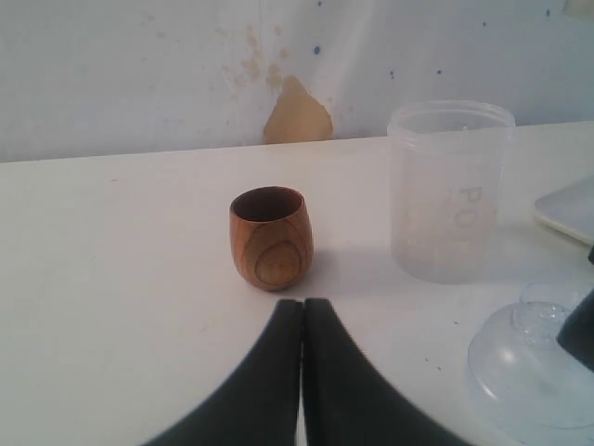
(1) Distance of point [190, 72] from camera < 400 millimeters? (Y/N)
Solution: N
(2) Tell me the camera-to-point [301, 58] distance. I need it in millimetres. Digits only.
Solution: 677
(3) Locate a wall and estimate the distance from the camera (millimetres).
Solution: [139, 75], 683 millimeters
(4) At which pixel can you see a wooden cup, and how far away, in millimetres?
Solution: [270, 237], 372 millimeters
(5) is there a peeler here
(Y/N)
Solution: N
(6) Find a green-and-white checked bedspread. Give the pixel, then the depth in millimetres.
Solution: not found
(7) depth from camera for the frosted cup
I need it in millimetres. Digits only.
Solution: 360
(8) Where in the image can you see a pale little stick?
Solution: can't see any pale little stick
